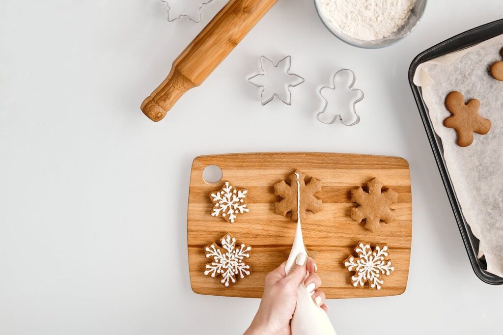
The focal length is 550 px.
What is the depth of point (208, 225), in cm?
83.2
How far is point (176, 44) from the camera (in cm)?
83.3
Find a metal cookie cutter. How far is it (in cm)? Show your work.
Pixel: (353, 103)
Edge pixels: (333, 123), (349, 69)
Size in the image = sqrt((349 - 333)**2 + (123 - 69)**2) = 56 px
Physical size ~ 8.3 cm
Distance = focal length * physical size / size in the image = 550 * 8.3 / 56 = 81.5 cm
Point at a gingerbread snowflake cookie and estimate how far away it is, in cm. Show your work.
Pixel: (373, 205)
Edge pixels: (364, 227), (382, 183)
Size in the image = sqrt((382 - 364)**2 + (227 - 183)**2) = 48 px
Physical size ~ 7.0 cm
Distance = focal length * physical size / size in the image = 550 * 7.0 / 48 = 80.2 cm
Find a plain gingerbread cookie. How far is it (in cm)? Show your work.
Pixel: (465, 118)
Edge pixels: (451, 92), (473, 141)
Size in the image = sqrt((473 - 451)**2 + (141 - 92)**2) = 54 px
Physical size ~ 7.7 cm
Distance = focal length * physical size / size in the image = 550 * 7.7 / 54 = 78.4 cm
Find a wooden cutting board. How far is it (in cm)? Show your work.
Pixel: (315, 226)
Edge pixels: (187, 220), (410, 218)
Size in the image = sqrt((410 - 187)**2 + (220 - 218)**2) = 223 px
Physical size ~ 33.8 cm
Distance = focal length * physical size / size in the image = 550 * 33.8 / 223 = 83.4 cm
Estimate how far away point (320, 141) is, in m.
0.834
